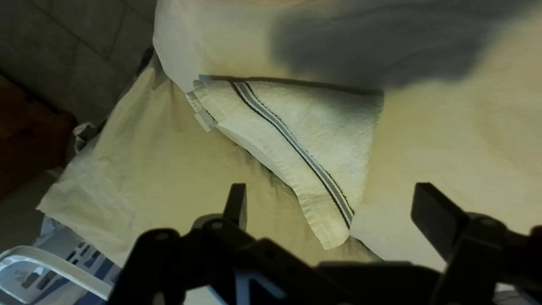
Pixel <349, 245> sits 53 centimetres from the camera.
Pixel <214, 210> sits 52 centimetres from the camera.
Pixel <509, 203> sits 34 centimetres from the camera.
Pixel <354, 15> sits 28 centimetres from the camera.
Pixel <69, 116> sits 182 centimetres from the camera.
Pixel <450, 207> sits 13 centimetres from the camera.
